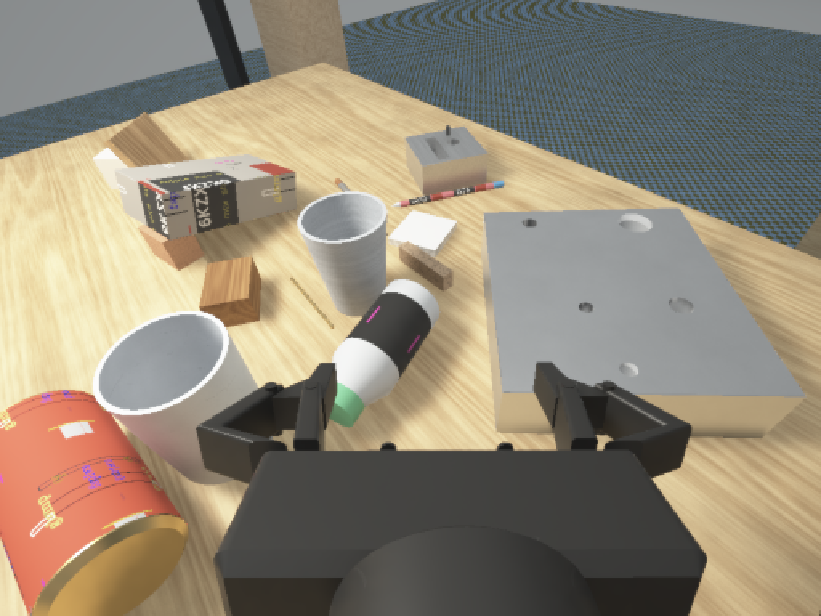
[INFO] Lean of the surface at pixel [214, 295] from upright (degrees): 89 deg
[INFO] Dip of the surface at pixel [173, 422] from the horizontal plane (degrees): 90 deg
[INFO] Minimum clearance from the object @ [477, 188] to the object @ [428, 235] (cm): 2.0 centimetres
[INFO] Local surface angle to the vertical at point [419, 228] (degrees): 90 deg
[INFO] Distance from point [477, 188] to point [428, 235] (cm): 10.3 centimetres
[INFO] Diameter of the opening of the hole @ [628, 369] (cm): 1.1 centimetres
